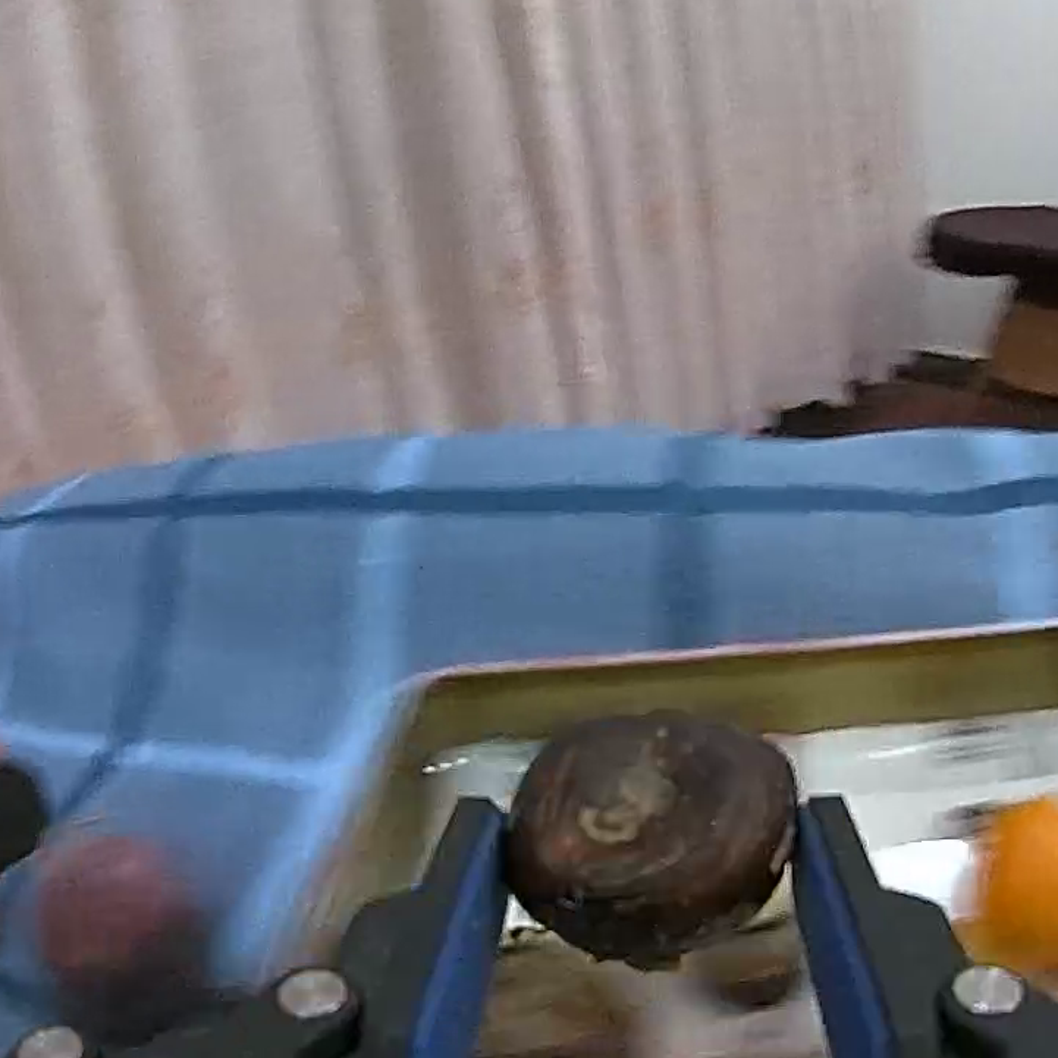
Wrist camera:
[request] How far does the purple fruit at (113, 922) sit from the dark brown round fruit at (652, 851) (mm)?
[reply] 145
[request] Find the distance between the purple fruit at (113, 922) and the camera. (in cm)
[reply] 17.1
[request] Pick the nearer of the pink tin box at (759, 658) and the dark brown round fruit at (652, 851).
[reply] dark brown round fruit
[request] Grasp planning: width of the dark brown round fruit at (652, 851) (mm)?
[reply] 36
